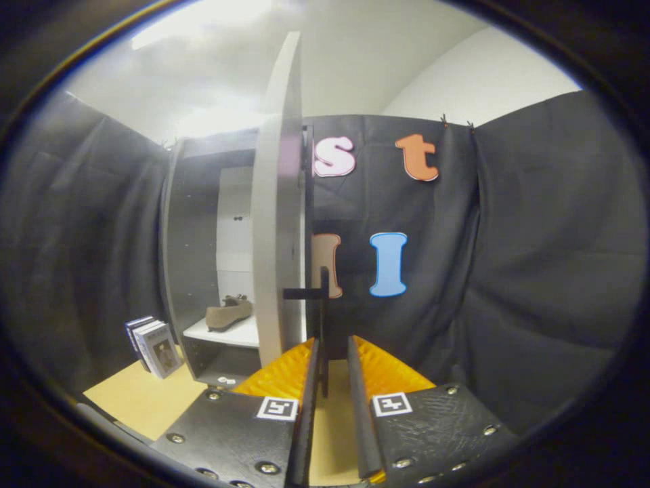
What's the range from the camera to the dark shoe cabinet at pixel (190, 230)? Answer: 56 centimeters
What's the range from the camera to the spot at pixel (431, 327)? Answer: 84 centimeters
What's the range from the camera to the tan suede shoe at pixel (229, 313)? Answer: 55 centimeters
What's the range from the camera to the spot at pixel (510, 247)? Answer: 60 centimeters
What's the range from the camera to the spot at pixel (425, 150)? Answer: 81 centimeters
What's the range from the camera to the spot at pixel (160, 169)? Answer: 89 centimeters
